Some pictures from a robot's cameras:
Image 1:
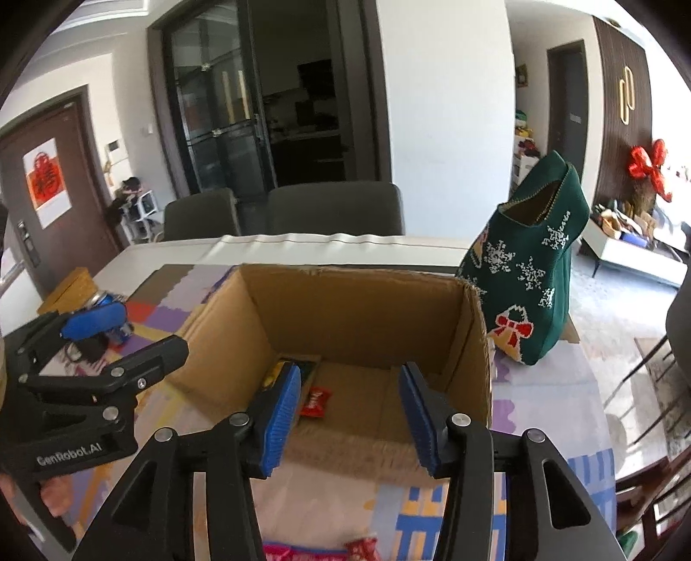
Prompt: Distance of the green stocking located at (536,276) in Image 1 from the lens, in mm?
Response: 237

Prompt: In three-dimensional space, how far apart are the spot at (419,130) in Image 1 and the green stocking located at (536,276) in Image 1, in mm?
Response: 1070

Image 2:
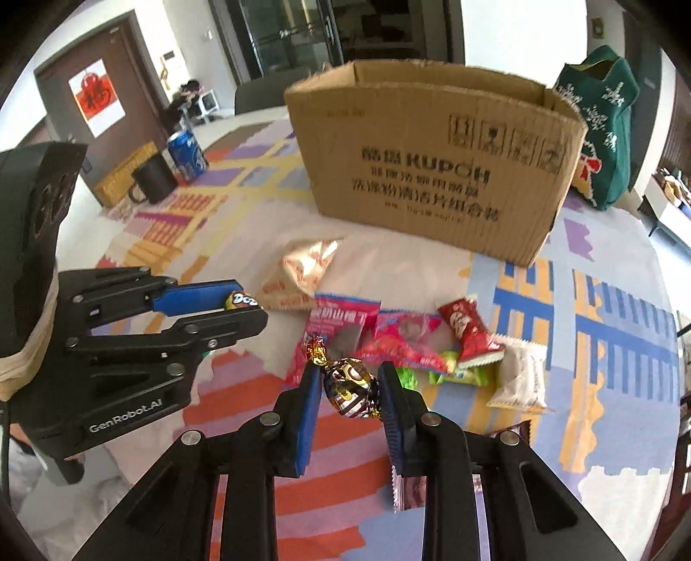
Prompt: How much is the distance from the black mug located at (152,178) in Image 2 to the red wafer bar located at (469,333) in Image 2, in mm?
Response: 602

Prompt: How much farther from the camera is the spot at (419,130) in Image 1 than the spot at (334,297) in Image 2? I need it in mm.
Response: 796

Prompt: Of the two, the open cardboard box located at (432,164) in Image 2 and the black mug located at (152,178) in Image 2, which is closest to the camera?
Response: open cardboard box

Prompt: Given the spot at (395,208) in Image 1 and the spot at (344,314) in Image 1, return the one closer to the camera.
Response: spot at (344,314) in Image 1

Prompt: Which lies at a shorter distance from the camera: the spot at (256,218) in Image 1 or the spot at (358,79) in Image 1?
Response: spot at (358,79) in Image 1

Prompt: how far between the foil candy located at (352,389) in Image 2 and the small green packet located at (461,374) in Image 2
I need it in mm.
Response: 94

